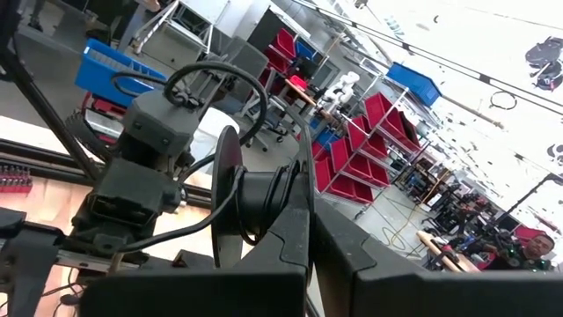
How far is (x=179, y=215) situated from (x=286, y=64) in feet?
14.092

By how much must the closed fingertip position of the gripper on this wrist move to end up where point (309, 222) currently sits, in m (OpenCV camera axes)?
(-0.003, 0.000, -0.023)

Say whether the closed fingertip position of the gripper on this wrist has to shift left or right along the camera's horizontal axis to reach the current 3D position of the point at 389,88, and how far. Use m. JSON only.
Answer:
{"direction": "right", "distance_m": 1.256}

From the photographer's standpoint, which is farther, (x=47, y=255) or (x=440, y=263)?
(x=440, y=263)

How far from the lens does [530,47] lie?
3.350 metres

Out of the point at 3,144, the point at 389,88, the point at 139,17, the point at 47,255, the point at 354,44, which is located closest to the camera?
the point at 47,255

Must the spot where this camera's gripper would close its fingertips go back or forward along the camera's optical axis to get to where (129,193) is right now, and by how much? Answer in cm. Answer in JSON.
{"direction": "forward", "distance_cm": 9.7}

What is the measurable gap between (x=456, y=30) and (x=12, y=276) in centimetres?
489.7

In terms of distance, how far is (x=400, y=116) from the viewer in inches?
136.72

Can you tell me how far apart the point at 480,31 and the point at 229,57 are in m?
3.285

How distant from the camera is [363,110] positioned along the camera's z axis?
3474mm

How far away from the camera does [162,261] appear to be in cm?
26.3

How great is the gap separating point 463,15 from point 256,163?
3.441 meters

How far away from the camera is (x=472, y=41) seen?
376.4 cm

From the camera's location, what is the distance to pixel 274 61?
4.709 meters

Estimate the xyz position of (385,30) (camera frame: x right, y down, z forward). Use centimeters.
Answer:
(168.9, -212.7, 464.2)

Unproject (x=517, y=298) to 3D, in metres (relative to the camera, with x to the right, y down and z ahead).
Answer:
(0.030, 0.018, 0.036)

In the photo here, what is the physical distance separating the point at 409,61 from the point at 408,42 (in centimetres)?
27.4

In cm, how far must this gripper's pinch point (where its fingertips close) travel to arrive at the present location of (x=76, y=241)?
20.1

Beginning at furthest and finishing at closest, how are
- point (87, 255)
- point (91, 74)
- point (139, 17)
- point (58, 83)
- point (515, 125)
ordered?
point (515, 125) > point (139, 17) > point (58, 83) > point (91, 74) > point (87, 255)

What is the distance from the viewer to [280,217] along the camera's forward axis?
0.084 meters

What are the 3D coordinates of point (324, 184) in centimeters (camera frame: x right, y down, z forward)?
(49.9, 29.3, 344.1)

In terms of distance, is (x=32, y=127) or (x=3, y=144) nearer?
(x=3, y=144)

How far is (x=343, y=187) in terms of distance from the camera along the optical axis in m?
3.576

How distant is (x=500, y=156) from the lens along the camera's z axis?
4.102 m

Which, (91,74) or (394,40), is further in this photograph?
(394,40)

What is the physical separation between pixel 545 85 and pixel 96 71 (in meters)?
4.544
